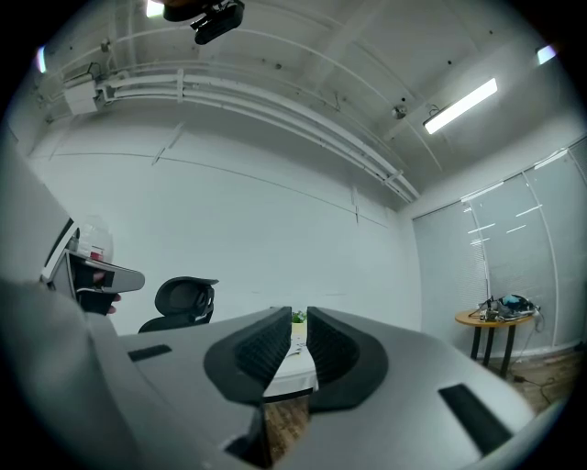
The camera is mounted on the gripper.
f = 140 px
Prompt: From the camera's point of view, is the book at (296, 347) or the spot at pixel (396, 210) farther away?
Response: The spot at pixel (396, 210)

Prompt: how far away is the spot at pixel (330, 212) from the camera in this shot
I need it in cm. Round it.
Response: 169 centimeters

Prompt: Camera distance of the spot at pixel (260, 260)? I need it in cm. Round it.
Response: 117 centimeters

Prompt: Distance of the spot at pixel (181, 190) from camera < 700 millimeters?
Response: No

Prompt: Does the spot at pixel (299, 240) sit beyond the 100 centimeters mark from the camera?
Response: Yes

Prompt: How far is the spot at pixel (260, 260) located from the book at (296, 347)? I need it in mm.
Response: 727 millimeters

